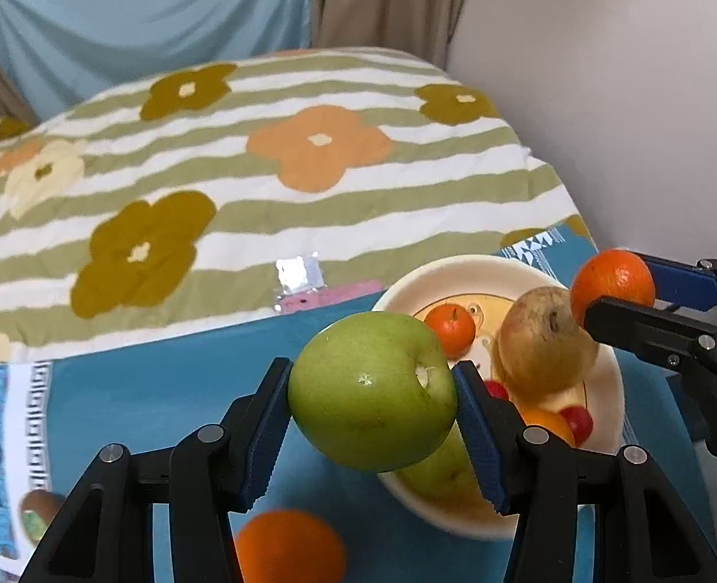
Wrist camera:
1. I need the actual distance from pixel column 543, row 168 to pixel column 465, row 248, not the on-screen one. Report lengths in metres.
0.310 m
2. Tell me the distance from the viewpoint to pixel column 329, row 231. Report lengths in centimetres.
56.2 cm
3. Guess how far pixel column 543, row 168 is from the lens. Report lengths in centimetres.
64.0 cm
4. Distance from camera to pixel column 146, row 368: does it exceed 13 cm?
yes
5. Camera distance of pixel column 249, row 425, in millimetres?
81 mm
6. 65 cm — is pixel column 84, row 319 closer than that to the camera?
yes
